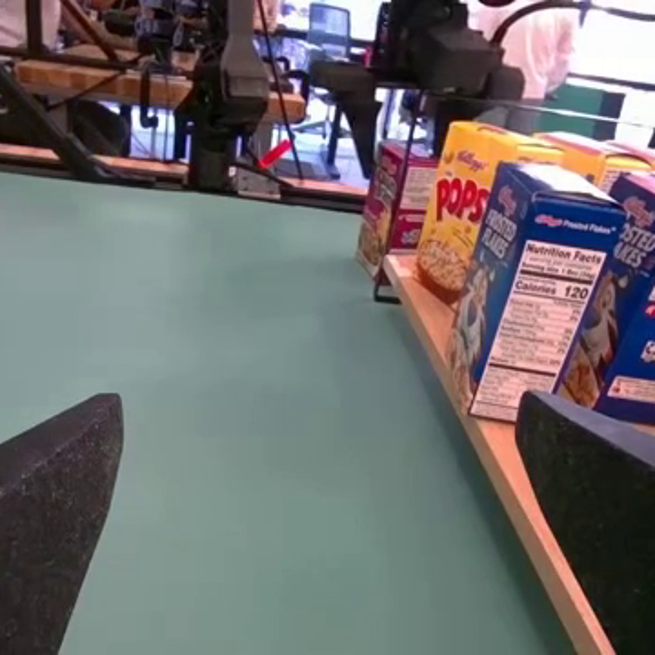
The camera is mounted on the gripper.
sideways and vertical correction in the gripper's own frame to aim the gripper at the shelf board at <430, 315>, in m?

right by 0.094 and down by 0.088

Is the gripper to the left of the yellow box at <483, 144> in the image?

yes

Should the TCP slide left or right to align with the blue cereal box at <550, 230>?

right

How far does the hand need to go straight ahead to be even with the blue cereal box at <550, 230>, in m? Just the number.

0.171

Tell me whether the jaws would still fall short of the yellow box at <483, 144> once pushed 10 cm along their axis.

yes

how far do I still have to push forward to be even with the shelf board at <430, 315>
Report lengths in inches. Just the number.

12.4

